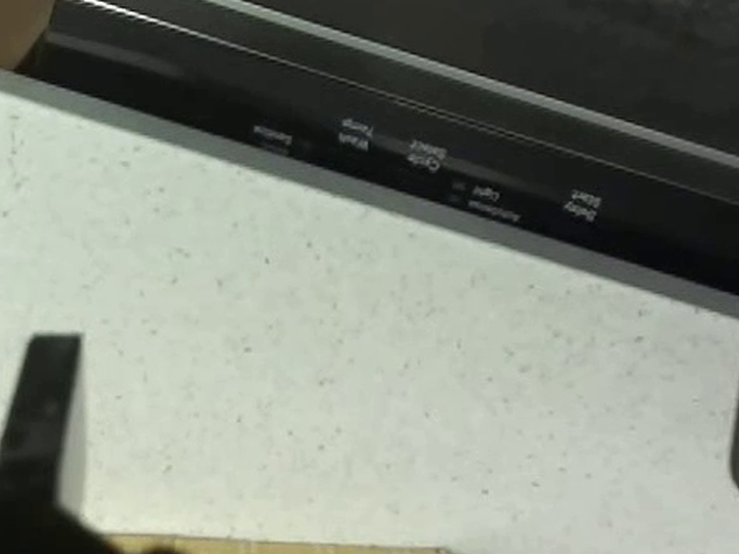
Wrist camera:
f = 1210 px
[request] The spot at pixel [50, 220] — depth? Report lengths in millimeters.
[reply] ~445 millimeters
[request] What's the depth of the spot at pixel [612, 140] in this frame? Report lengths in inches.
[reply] ~22.6 inches
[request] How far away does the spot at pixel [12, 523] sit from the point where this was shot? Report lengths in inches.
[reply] ~4.3 inches
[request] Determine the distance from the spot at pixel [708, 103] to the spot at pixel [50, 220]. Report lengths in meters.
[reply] ~0.472 meters
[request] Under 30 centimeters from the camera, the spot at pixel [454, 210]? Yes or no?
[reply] no
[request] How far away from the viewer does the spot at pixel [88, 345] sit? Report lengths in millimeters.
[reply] ~466 millimeters
